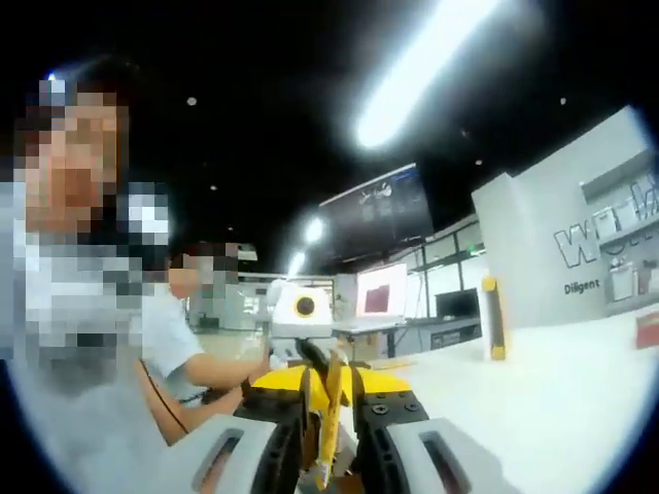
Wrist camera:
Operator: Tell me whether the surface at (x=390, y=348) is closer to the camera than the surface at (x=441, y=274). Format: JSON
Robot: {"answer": true}
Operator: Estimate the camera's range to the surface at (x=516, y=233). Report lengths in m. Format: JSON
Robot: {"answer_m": 2.0}
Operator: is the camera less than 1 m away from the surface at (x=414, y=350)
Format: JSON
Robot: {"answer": false}
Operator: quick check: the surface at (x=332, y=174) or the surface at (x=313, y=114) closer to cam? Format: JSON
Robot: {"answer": "surface at (x=313, y=114)"}
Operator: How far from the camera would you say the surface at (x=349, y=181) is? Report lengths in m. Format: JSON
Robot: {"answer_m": 2.8}
